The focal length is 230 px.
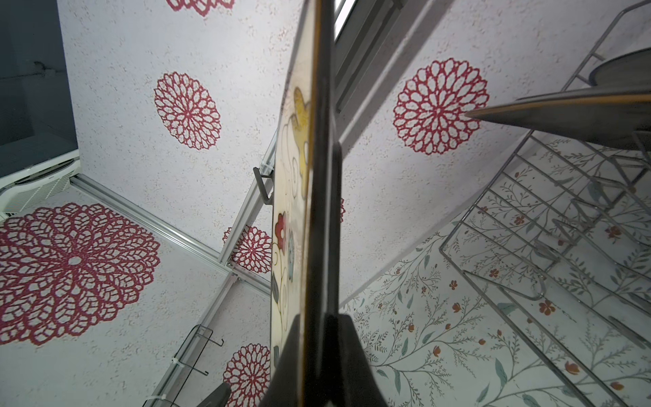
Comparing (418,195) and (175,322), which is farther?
(175,322)

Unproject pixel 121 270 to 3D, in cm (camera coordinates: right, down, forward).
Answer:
(-58.3, 19.5, 65.6)

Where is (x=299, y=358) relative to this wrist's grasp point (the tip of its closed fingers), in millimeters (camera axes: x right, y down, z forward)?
(-6, -7, -28)

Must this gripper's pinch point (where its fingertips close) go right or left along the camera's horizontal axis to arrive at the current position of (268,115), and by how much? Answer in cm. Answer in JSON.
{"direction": "left", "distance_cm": 12.3}

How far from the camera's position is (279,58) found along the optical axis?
0.450 m

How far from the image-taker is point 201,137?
1.897ft

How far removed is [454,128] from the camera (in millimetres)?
463

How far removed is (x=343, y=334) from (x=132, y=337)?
76.1 centimetres

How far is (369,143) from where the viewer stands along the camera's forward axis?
0.513 meters

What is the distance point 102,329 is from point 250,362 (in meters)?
0.382

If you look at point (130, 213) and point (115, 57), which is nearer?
point (115, 57)

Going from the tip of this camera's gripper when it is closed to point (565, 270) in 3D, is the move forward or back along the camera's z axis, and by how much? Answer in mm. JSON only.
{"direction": "forward", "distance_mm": 187}

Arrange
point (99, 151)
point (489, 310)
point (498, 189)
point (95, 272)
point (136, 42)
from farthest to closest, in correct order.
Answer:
point (99, 151) → point (95, 272) → point (136, 42) → point (498, 189) → point (489, 310)

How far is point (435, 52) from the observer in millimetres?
404

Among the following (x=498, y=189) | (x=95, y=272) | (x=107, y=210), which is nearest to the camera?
(x=498, y=189)

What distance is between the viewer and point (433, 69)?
1.372 ft

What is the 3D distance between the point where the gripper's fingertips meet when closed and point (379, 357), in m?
0.488

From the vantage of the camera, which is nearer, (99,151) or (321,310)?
(321,310)

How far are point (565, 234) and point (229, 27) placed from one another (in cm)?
62.5

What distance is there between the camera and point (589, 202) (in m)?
0.295

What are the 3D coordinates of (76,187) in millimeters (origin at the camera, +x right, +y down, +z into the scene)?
(-790, -32, 728)

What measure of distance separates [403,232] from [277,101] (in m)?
0.440

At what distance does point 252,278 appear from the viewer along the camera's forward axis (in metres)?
0.824

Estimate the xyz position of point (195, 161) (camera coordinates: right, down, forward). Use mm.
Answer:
(-347, -94, 621)

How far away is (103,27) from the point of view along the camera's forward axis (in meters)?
0.481

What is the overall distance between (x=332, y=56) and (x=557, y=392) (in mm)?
372

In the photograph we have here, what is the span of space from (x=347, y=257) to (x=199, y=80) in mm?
577
